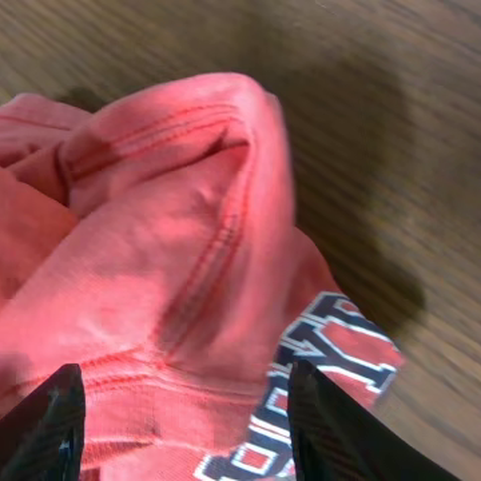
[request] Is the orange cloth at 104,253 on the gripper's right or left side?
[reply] left
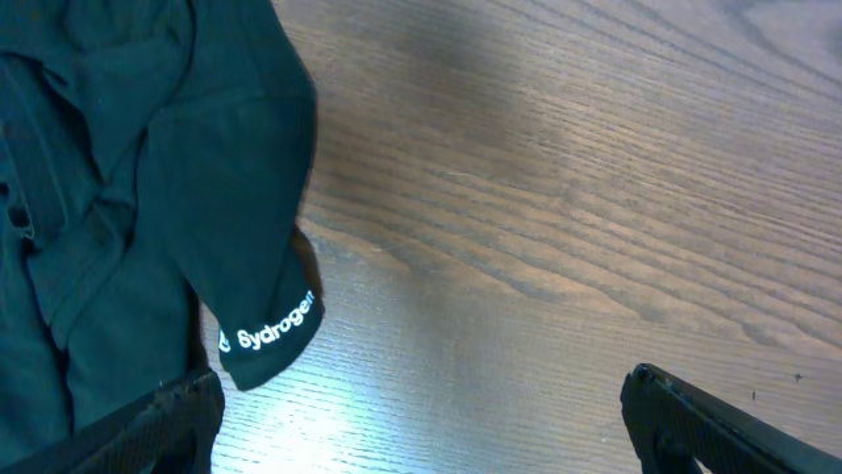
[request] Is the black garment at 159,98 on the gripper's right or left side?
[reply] left
